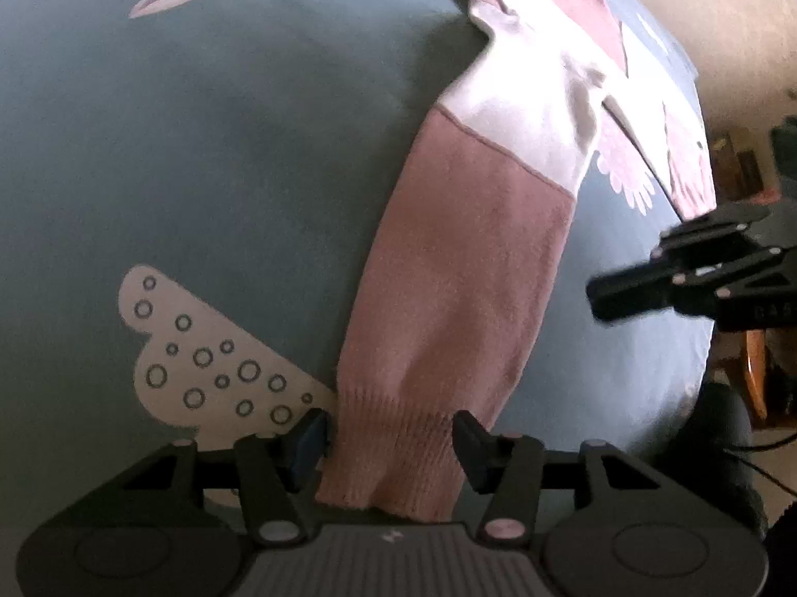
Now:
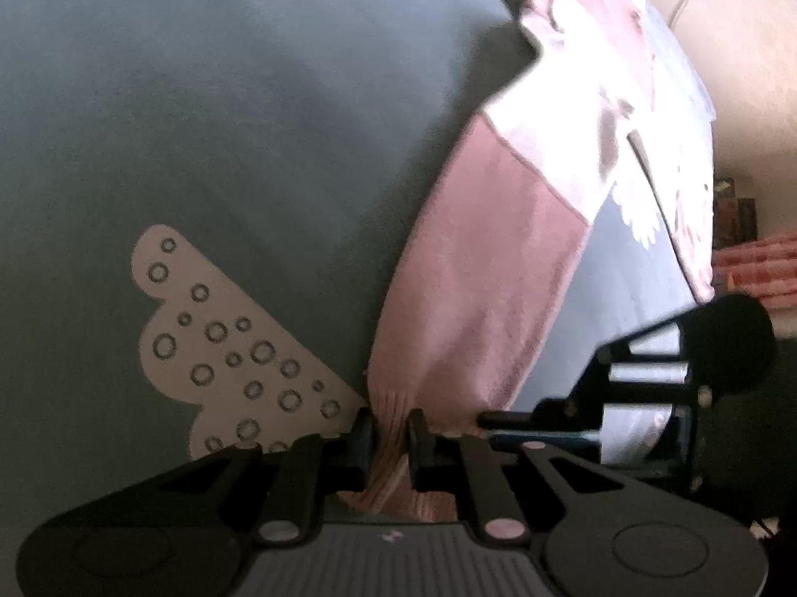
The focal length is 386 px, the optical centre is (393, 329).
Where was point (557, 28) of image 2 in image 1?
[508, 11]
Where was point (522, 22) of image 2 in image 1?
[471, 12]
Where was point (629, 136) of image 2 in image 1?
[604, 103]
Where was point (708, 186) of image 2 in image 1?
[701, 144]
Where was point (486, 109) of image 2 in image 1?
[443, 102]
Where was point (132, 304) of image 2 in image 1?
[122, 341]
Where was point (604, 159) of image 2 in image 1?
[580, 130]
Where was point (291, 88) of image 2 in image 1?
[244, 120]
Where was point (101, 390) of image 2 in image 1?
[103, 422]
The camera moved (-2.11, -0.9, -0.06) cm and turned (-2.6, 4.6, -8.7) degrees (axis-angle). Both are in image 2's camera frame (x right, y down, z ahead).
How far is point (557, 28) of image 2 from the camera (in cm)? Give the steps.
Same point in image 1: (508, 11)
Lens distortion: too large to triangulate
Depth by eye ~ 24.5 cm
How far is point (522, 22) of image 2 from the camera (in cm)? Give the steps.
Same point in image 1: (471, 12)
Lens distortion: too large to triangulate
Depth by eye ~ 22.9 cm
